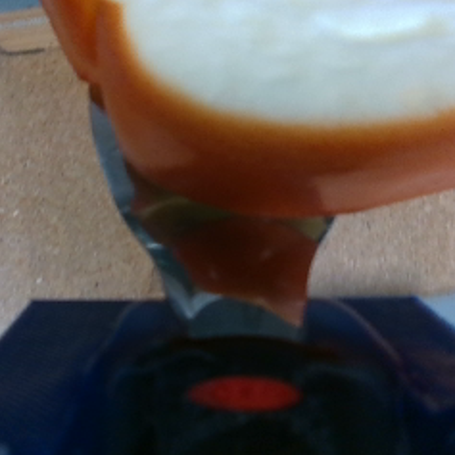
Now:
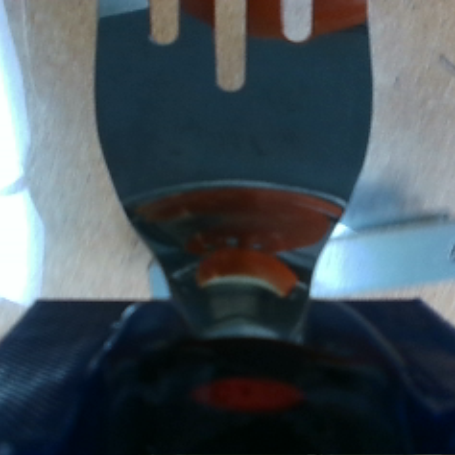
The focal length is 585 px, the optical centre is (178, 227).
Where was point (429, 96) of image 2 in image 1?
[425, 199]
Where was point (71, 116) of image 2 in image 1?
[83, 223]
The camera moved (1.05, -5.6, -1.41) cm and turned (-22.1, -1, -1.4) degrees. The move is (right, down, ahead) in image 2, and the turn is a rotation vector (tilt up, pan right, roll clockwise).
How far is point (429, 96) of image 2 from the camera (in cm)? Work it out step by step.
Match in image 1: (425, 199)
Lens distortion: small
Corrected for the turn = (425, 199) rotated by (22.1, 1, 1.4) degrees = (466, -38)
Shift in y = -38 - 96 = -134 px
Pixels from centre = -38 - 227 = -265 px
Depth = (focal length * move down - pixels from centre * move ahead) / shift = (585 * (-5.6) - (-265) * (-1.41)) / (-134) = (-3276 - 373.65) / (-134) = -3649.65 / (-134) = 27.2 cm
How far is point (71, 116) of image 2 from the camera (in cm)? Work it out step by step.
Match in image 1: (83, 223)
Lens distortion: small
Corrected for the turn = (83, 223) rotated by (22.1, 1, 1.4) degrees = (89, -17)
Shift in y = -17 - 116 = -133 px
Pixels from centre = -17 - 227 = -244 px
Depth = (focal length * move down - pixels from centre * move ahead) / shift = (585 * (-5.6) - (-244) * (-1.41)) / (-133) = (-3276 - 344.04) / (-133) = -3620.04 / (-133) = 27.2 cm
